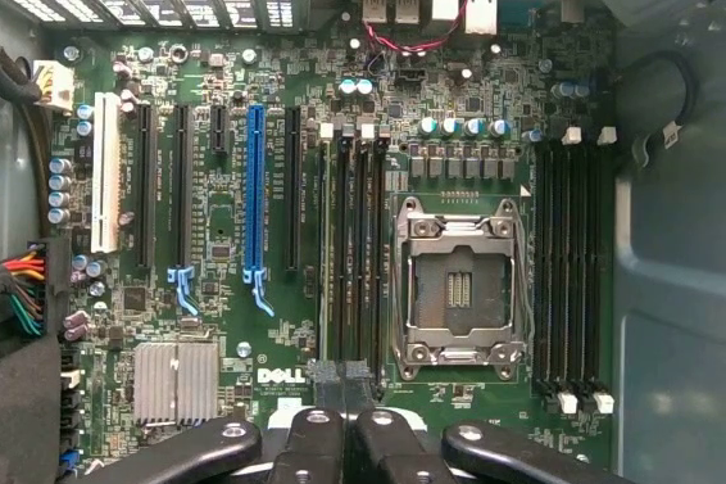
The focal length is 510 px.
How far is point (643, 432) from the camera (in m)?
0.270
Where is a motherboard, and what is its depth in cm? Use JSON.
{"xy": [277, 207], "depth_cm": 28.9}
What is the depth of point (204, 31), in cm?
28.9
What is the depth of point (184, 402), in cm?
27.9
